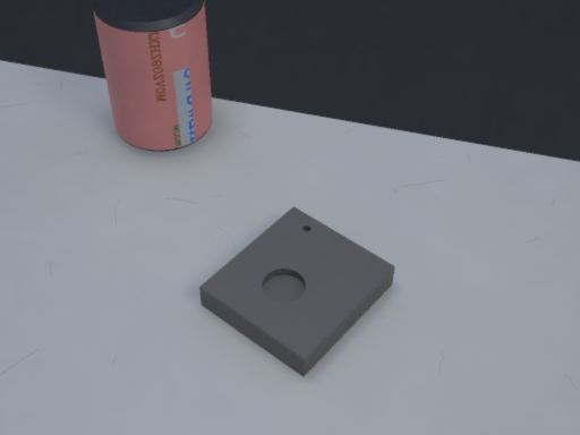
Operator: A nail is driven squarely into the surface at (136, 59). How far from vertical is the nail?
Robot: 90 deg.
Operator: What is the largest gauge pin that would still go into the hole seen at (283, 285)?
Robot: 2.6 cm.
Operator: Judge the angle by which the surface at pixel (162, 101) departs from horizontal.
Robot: 90 deg.
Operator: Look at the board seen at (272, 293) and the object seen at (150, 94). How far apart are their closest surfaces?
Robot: 10.8 cm.
